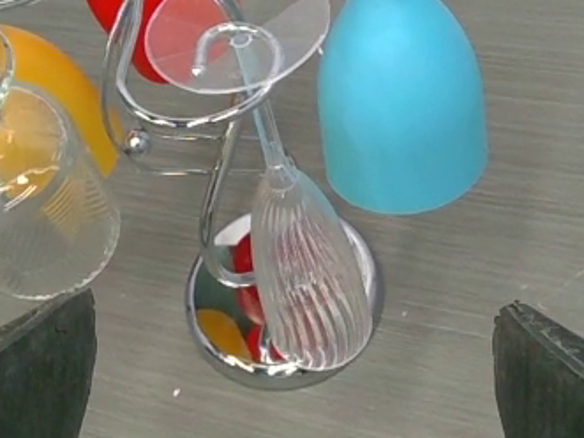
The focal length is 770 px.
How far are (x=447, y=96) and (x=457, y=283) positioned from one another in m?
0.24

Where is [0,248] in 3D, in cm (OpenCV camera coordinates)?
(-11.2, 1.1, 29.3)

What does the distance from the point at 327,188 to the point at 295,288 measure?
0.27 metres

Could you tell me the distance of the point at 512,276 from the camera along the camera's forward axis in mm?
550

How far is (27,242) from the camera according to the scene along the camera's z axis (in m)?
0.30

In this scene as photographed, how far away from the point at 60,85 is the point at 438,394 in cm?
31.1

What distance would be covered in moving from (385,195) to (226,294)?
0.750 feet

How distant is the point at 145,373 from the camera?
563mm

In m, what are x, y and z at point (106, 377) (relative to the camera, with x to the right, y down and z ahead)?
(-0.138, 0.118, 0.568)

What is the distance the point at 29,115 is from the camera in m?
0.28

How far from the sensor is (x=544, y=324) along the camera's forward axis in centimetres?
12.6

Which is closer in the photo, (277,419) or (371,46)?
(371,46)

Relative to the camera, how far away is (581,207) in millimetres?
568

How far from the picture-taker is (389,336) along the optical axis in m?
0.54

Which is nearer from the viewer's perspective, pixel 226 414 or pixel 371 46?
pixel 371 46

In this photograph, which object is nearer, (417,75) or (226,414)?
(417,75)

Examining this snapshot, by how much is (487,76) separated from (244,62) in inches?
18.05

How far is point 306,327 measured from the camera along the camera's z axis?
0.37m

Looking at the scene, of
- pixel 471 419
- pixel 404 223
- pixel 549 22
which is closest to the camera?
pixel 471 419

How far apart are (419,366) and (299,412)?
0.292 feet

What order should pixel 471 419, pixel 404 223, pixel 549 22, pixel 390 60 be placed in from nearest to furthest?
pixel 390 60
pixel 471 419
pixel 404 223
pixel 549 22

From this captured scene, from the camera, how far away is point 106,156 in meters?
0.45

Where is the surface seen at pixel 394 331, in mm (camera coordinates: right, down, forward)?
(73, 80, 545)
